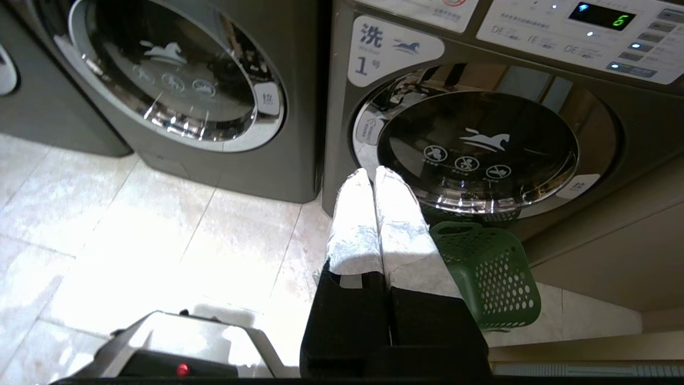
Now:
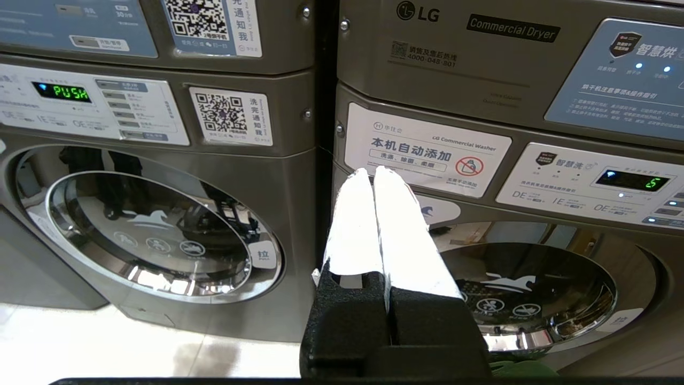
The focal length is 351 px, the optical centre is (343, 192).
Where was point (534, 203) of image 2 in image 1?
[510, 42]
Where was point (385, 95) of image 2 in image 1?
out of view
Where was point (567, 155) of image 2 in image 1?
out of view
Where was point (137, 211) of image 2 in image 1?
[153, 42]
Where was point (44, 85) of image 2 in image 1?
out of view
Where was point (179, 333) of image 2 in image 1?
[193, 186]
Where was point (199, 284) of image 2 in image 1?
[210, 129]
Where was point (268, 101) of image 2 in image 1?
out of view
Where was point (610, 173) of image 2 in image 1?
[583, 6]
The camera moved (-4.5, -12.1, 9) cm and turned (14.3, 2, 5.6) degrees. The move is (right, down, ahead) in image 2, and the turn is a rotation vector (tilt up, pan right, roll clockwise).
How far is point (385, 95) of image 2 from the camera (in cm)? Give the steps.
Same point in image 1: out of view, so can't triangulate
Depth ~ 38.2 cm
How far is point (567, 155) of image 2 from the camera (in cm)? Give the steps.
Same point in image 1: out of view, so can't triangulate
Depth ~ 39.3 cm
